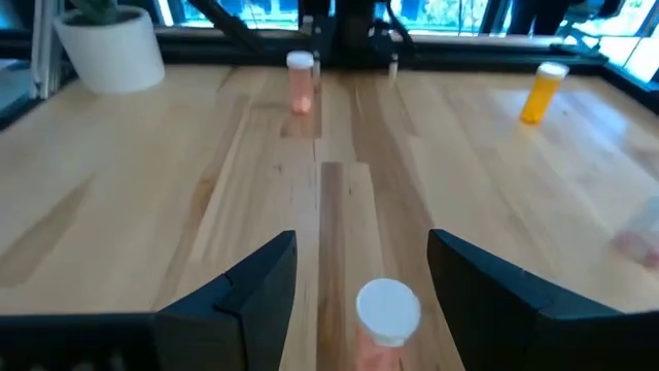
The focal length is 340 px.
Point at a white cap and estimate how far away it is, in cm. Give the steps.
Position in the image: (387, 302)
Opposite edges: (363, 287), (411, 334)
Apparent span = √((411 - 363)² + (334 - 287)²) = 67 px
Actual span ≈ 2.6 cm
Distance = focal length × actual span / apparent span = 340 × 2.6 / 67 = 13.2 cm
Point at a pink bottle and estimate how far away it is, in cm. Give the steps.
Position in the image: (299, 58)
Opposite edges: (300, 52), (300, 113)
Apparent span = 113 - 52 = 61 px
Actual span ≈ 6.4 cm
Distance = focal length × actual span / apparent span = 340 × 6.4 / 61 = 35.7 cm
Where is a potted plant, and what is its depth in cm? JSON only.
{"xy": [106, 34], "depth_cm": 35.2}
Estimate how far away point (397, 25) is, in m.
0.470
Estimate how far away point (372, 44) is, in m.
0.461
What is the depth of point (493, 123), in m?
0.371
